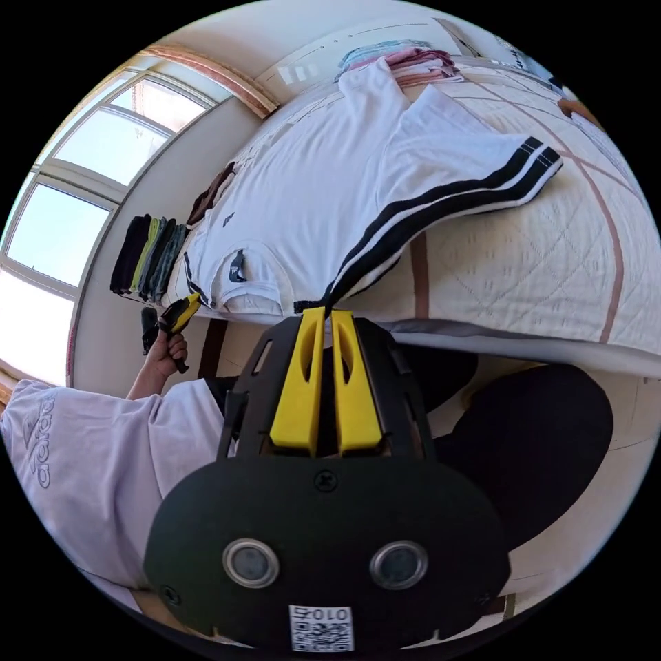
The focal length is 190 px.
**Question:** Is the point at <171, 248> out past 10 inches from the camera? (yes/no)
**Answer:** Yes.

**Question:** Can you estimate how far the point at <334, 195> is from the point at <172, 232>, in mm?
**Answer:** About 1170 millimeters.

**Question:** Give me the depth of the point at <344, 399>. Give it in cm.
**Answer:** About 7.2 centimeters.

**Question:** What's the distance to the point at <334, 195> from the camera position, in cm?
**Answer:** About 21.7 centimeters.

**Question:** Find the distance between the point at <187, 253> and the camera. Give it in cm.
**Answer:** About 62.3 centimeters.

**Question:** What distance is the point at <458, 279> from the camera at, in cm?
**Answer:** About 15.6 centimeters.

